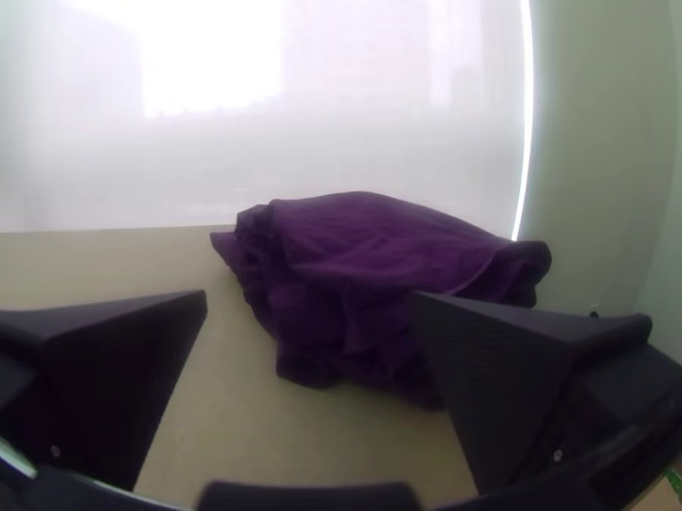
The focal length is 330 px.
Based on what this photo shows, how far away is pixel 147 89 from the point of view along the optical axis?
0.514 m

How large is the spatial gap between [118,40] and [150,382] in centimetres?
74.0

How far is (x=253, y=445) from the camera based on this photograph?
0.618 feet

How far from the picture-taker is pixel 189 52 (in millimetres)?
497

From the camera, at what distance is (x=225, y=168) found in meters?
0.612

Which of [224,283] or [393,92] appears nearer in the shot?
[224,283]

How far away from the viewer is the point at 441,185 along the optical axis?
692mm

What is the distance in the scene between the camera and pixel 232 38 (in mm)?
500

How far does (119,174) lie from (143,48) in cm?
28.4

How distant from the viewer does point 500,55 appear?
57.4 cm

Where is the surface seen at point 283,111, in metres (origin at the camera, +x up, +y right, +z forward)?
(0.279, -0.109, 0.580)

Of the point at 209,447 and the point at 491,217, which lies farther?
the point at 491,217

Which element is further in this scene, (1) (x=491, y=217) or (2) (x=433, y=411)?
(1) (x=491, y=217)

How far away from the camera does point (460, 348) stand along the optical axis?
0.079 m

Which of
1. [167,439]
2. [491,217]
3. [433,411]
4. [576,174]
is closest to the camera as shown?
[167,439]

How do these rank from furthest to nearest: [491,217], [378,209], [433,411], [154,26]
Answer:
[491,217] > [154,26] > [378,209] > [433,411]

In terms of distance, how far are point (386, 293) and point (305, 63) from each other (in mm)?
537

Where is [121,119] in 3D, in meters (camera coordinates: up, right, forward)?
(0.279, -0.463, 0.530)

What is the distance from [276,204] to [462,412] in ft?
0.961

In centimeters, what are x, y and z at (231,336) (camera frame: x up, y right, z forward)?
(-7.9, -10.2, 29.1)

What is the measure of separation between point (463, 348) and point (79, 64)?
2.751 feet

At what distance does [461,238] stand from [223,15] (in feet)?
1.951

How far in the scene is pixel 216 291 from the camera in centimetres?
35.8
